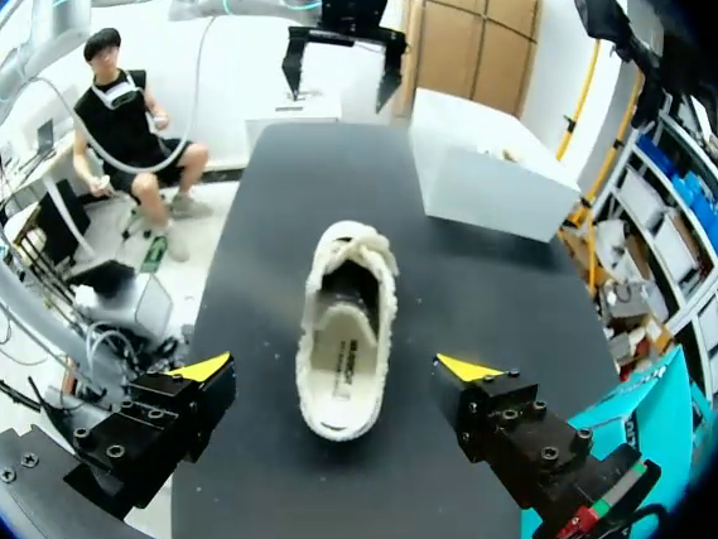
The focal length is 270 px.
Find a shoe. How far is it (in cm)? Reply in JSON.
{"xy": [351, 301], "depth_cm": 23.8}
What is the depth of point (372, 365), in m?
0.25
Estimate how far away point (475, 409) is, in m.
0.07
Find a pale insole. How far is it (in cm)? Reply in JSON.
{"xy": [345, 352], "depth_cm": 26.1}
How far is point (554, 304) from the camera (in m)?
0.33
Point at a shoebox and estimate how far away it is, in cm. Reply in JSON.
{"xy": [488, 174], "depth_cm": 35.3}
